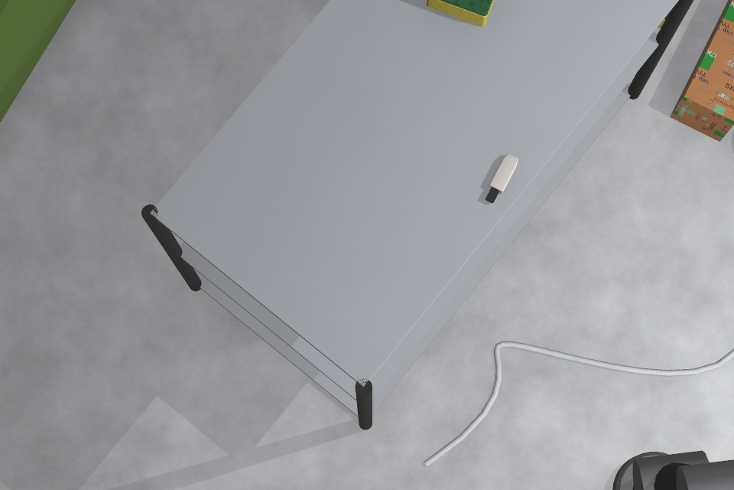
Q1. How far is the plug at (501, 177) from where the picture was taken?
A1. Roughly 1.58 metres.

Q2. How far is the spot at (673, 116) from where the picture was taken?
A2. Roughly 2.03 metres.

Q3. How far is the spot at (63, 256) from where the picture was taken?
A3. Roughly 2.01 metres.

